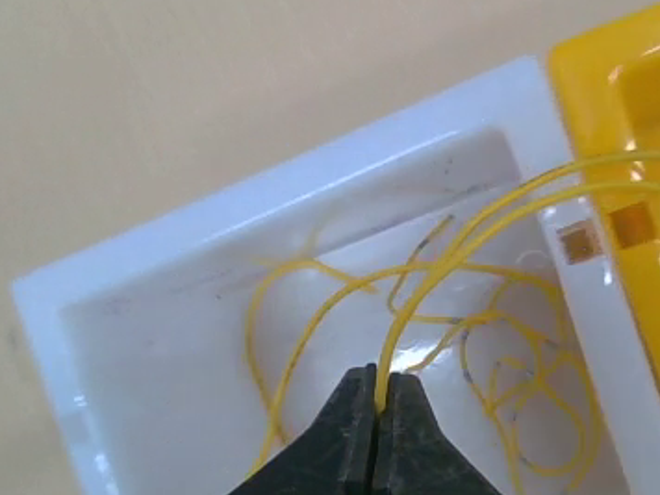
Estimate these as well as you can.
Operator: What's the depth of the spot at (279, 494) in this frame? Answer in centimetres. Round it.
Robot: 8 cm.
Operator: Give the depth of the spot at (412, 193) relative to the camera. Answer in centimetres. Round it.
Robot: 17 cm.
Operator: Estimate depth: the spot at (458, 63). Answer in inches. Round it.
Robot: 8 in.
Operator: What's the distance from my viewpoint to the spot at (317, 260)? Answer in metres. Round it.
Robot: 0.22 m.
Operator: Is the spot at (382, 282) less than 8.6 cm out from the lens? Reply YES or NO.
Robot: NO.
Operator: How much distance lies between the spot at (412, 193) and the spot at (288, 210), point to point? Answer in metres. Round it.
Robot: 0.03 m.
